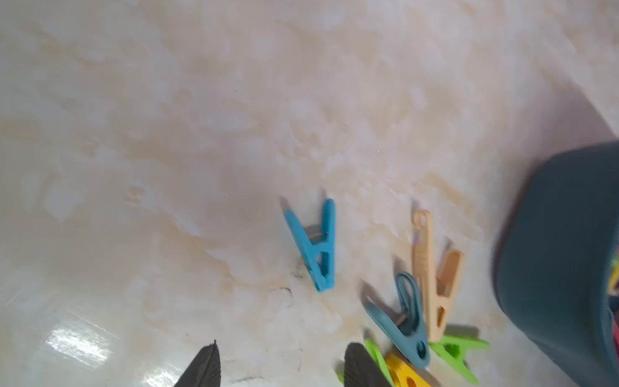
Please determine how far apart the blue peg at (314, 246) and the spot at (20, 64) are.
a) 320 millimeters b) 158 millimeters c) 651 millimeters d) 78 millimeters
b) 158 millimeters
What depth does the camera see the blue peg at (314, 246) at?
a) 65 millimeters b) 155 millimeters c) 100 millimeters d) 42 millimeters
b) 155 millimeters
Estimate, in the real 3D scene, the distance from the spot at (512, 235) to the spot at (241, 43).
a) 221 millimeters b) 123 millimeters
a) 221 millimeters
